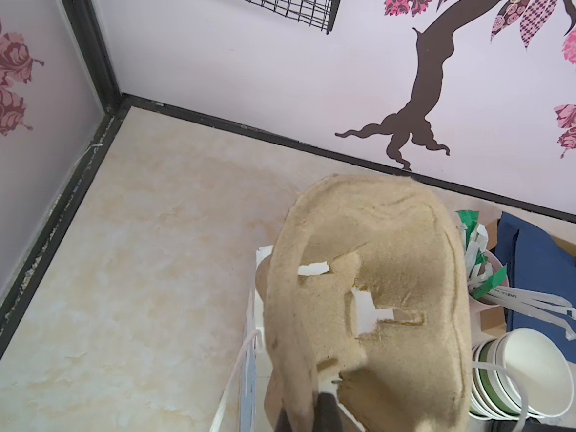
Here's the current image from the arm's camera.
1. From where this photo was taken, how far away is pixel (565,104)? Answer in cm.
59.3 cm or so.
2. From where this photo was taken, how far away is pixel (508,139)? Answer in cm.
66.9 cm or so.
3. From where this photo was taken, how far away is pixel (449,247)? Answer in cm.
13.4 cm or so.
4. From where this photo was taken, how far away is pixel (434,117)? Answer in cm.
65.0 cm or so.
5. From where this photo was taken, how far away is pixel (409,51)? Answer in cm.
55.4 cm or so.
